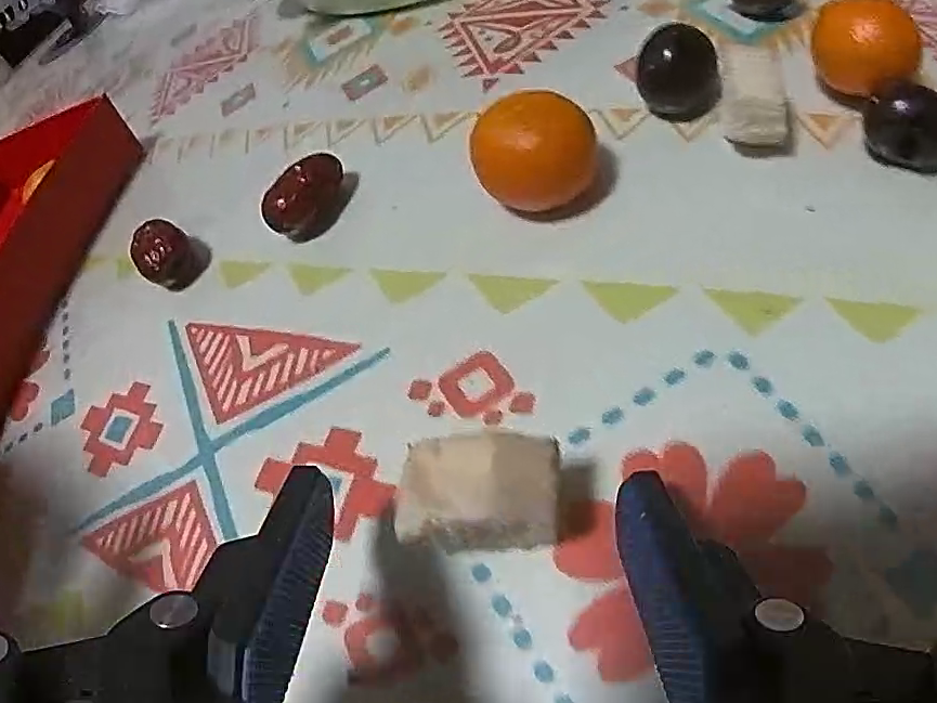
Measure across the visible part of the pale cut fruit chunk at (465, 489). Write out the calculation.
Physical size ≈ 3.0 cm
Endpoints: (396, 492), (562, 487)
Apparent size = √((562 - 396)² + (492 - 487)²) = 166 px
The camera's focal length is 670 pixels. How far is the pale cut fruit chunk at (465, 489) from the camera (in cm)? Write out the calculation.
Distance from the camera = focal length × physical size / apparent size = 670 × 3.0 / 166 = 12.1 cm
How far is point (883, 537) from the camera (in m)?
0.107
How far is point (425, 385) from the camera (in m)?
0.162
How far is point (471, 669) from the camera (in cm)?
11.7
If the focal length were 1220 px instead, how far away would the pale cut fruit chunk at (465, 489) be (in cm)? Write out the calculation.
Distance from the camera = focal length × physical size / apparent size = 1220 × 3.0 / 166 = 22.0 cm
